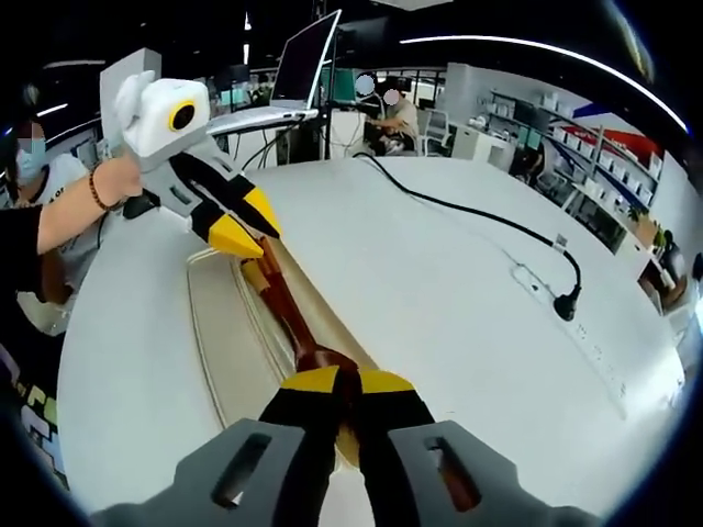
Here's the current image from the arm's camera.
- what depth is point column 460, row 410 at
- It's 5.0 inches away.
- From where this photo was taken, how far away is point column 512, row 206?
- 16.5 inches from the camera.
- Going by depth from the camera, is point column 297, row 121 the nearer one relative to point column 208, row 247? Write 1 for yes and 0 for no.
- 0
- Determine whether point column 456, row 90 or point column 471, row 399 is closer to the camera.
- Point column 471, row 399 is closer.
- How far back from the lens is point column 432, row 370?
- About 6.0 inches.
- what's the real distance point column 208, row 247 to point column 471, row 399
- roughly 12.1 inches
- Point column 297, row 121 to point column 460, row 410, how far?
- roughly 19.2 inches
